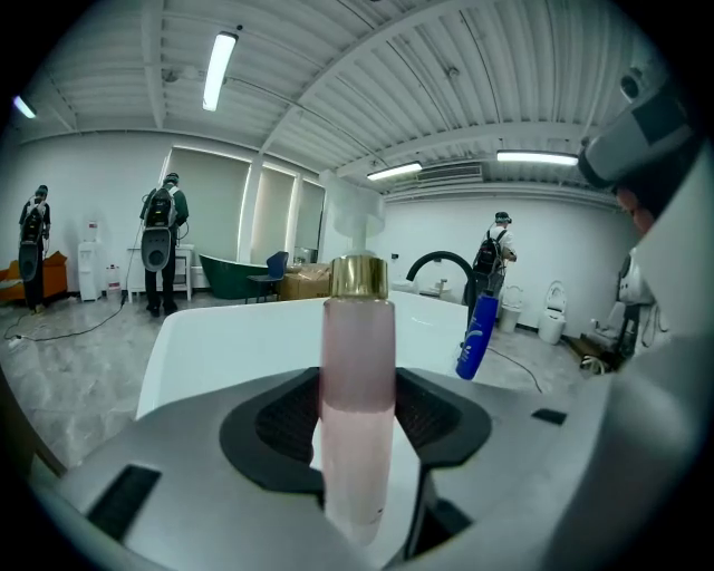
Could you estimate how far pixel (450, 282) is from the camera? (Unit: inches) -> Approximately 140.9 in
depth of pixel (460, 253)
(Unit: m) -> Approximately 3.390 m
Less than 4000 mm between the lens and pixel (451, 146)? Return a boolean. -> True
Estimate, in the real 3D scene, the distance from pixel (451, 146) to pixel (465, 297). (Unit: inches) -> Approximately 104.0 in
